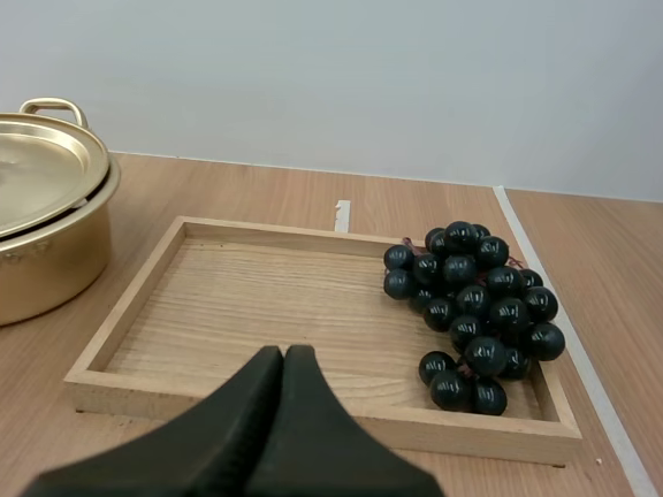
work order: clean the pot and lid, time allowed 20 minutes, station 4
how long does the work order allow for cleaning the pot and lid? it allows 20 minutes.
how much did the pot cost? can't tell from a photo
Is it the grapes located at (472, 308) or point (493, 77) that's closer to the camera? The grapes located at (472, 308) sit closer.
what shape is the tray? it's rectangular, with a raised rim.
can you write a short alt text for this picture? a bunch of dark grapes on a wooden tray, with a gold-coloured pot off to the left.
